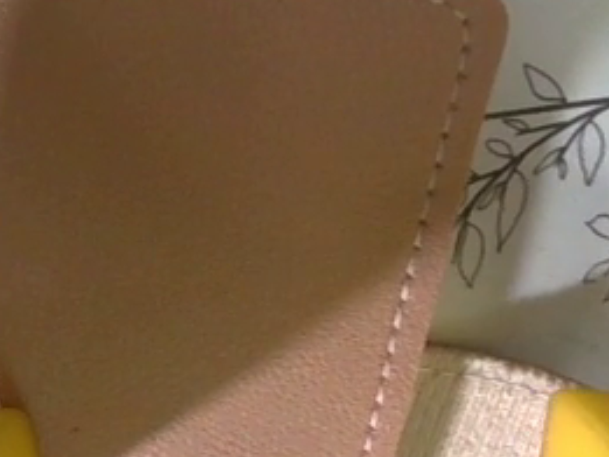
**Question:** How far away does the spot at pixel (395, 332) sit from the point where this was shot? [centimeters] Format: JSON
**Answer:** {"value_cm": 9.4}

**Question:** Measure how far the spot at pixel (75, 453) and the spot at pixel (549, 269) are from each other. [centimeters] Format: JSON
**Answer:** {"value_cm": 5.3}

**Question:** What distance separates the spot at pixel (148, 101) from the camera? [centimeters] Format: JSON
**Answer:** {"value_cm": 7.9}

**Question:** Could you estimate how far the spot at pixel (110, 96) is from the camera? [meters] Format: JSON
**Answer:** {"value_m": 0.078}

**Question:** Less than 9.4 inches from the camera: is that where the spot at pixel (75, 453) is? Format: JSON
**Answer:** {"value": true}

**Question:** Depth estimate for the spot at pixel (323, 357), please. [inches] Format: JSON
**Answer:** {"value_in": 3.7}

